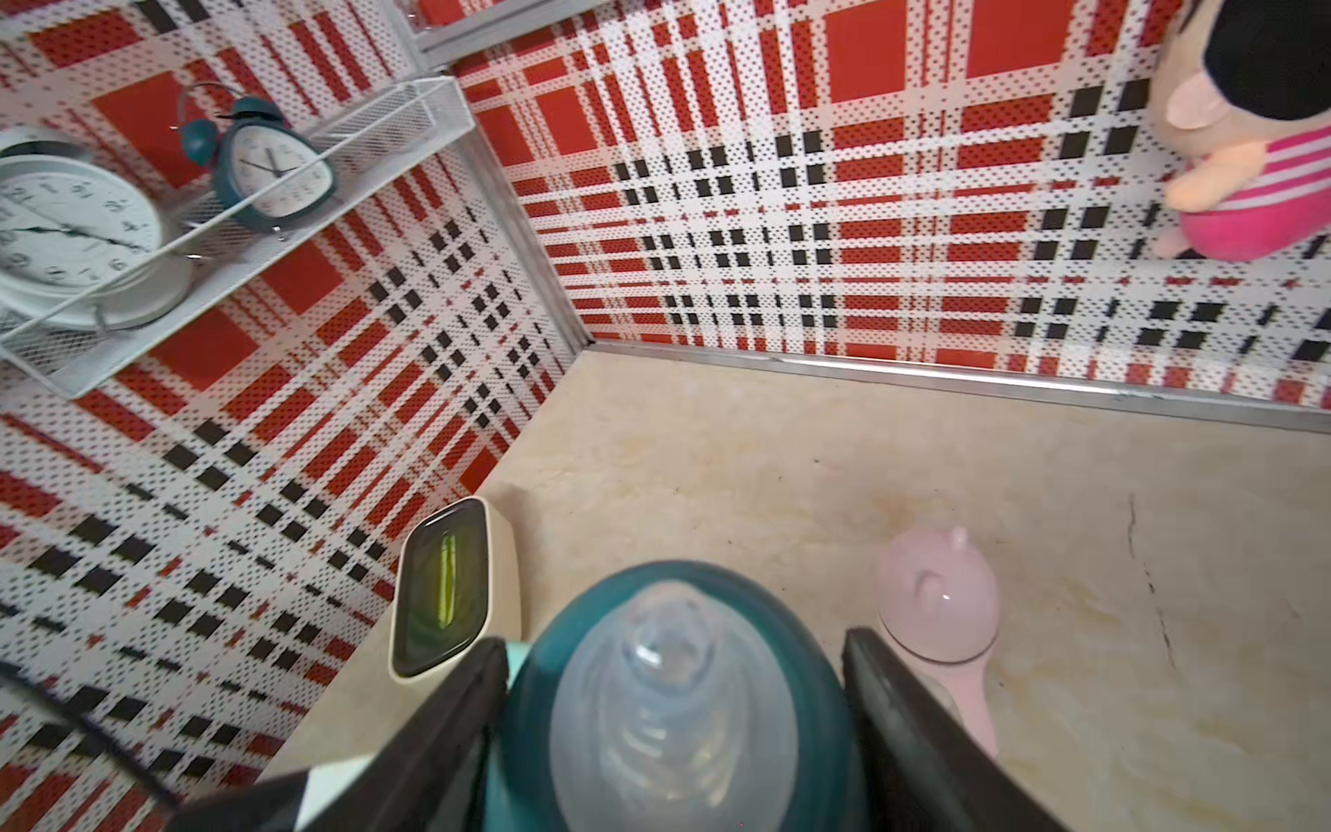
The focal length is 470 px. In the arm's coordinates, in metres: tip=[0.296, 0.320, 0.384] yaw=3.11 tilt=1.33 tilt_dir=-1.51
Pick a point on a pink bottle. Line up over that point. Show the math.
Pink bottle: pixel (936, 576)
Where the gripper would land: (673, 675)
Offset right in the image ≈ 0.096 m
Offset up in the image ≈ 0.104 m
Image right, in the arm's axes = (cos(yaw), sin(yaw)) = (cos(3.11), sin(3.11)) = (-1.000, 0.032)
Image up, in the arm's axes = (-sin(yaw), cos(yaw)) = (-0.032, -1.000)
Move = offset right × image right + offset up × image up = 0.096 × (-1.000, 0.032) + 0.104 × (-0.032, -1.000) = (-0.099, -0.101) m
Target = tip + move = (0.296, 0.320) + (-0.099, -0.101) = (0.197, 0.219) m
Distance to move = √((-0.099)² + (-0.101)²) = 0.141 m
Already lined up (within 0.02 m)? 0.141 ≥ 0.02, so no
